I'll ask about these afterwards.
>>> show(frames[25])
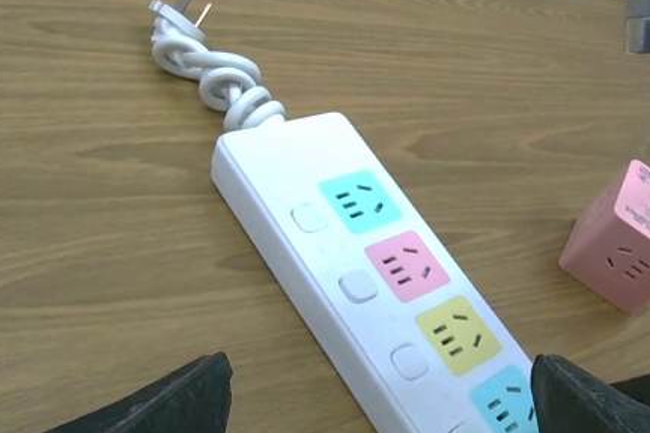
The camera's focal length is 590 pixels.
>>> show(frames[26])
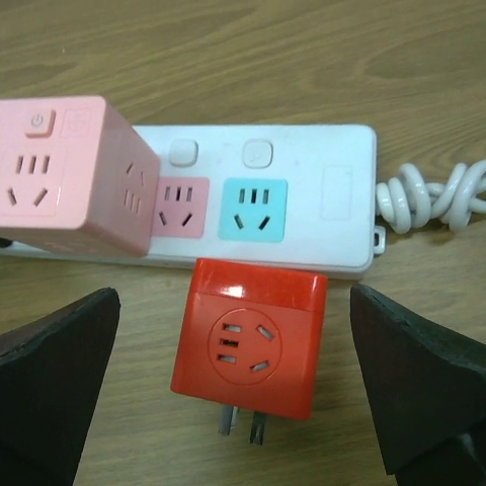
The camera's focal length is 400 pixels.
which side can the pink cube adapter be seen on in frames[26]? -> Left.
